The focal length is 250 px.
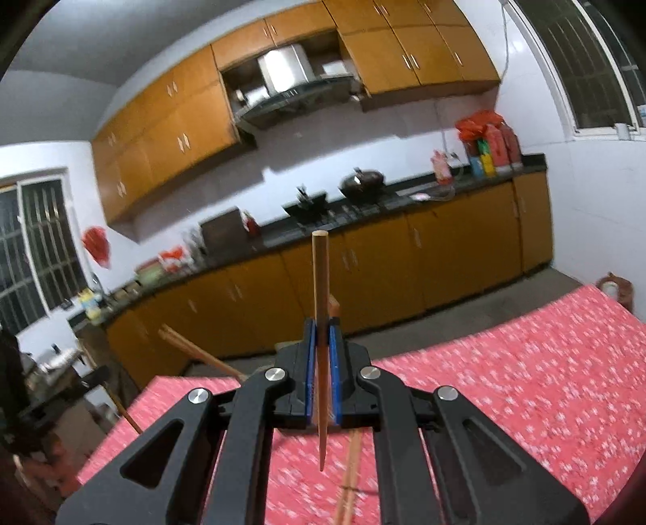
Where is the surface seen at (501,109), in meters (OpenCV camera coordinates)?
(1.424, -1.221, 1.313)

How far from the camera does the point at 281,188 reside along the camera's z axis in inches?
74.05

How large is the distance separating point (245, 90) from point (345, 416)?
2.244 metres

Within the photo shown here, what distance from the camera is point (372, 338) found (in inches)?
59.96

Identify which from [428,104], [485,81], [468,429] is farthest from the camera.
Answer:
[428,104]

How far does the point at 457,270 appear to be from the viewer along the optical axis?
1.382m

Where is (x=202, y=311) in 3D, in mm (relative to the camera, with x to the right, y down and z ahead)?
(-851, 346, 1608)

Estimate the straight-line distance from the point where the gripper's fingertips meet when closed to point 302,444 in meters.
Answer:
0.304

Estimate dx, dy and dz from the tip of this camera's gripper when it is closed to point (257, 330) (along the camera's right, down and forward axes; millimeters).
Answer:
(-441, 428, 1484)

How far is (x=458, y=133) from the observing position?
1614 millimetres

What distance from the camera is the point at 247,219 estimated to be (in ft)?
6.270

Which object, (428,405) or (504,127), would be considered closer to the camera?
(428,405)

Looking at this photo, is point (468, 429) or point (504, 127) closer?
point (468, 429)

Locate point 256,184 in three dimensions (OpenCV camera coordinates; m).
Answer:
(-0.529, -0.624, 1.889)

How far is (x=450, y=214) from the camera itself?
1.284m

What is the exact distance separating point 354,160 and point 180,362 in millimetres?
2127

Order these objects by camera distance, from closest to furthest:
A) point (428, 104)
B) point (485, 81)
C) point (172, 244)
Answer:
point (485, 81), point (428, 104), point (172, 244)

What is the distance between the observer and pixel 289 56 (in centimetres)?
129.0

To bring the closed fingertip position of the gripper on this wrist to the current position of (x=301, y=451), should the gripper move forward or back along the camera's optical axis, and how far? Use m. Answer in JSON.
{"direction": "forward", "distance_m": 0.166}

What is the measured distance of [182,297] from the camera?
1.593 meters

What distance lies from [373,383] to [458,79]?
195.0 cm

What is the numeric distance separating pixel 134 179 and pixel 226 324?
145.6 cm

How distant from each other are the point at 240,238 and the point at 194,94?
4.066 ft

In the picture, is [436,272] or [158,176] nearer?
[436,272]

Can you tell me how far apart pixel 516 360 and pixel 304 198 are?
139.7 cm

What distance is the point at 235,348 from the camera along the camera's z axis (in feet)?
5.522

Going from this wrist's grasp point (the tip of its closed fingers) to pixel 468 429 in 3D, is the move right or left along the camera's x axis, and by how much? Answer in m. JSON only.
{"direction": "right", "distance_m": 0.041}
